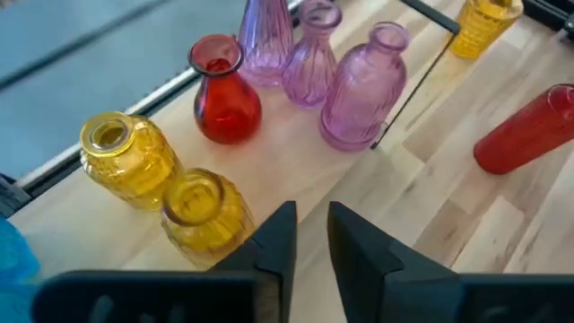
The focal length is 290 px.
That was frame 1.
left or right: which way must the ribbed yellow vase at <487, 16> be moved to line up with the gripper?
left

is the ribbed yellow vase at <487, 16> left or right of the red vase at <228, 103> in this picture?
right

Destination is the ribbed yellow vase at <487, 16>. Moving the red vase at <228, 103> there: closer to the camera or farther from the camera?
farther

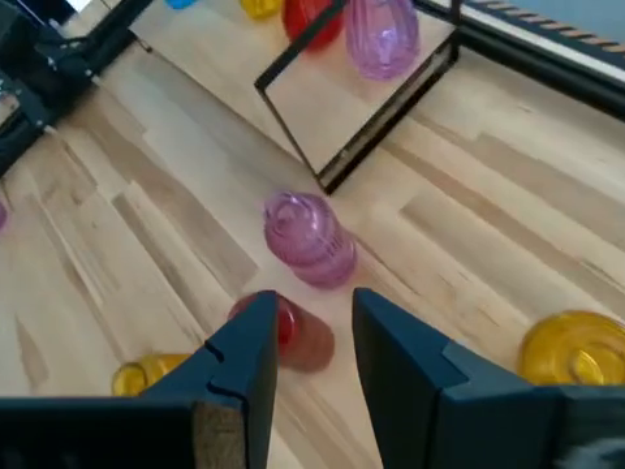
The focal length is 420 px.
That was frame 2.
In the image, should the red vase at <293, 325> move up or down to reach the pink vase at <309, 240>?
up

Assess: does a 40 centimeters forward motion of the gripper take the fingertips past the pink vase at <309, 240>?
Yes.

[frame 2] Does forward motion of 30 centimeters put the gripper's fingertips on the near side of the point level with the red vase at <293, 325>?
No.

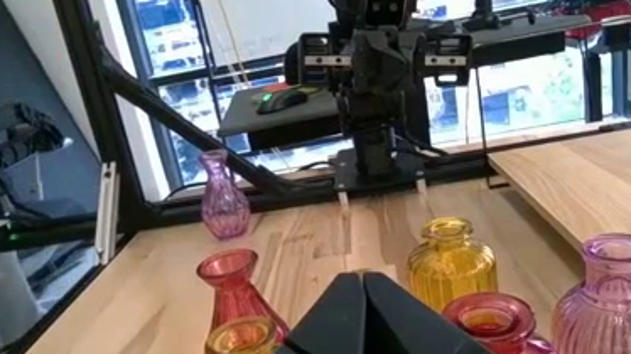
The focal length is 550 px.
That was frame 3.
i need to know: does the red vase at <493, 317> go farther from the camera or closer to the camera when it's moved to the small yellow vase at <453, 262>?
farther

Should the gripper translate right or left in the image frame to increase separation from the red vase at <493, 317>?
left

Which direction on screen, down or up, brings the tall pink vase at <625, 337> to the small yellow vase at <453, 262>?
up

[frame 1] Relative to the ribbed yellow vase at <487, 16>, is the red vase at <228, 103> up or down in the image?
down

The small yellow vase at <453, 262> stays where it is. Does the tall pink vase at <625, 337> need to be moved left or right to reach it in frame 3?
left

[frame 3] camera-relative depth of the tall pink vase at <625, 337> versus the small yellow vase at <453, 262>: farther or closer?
closer

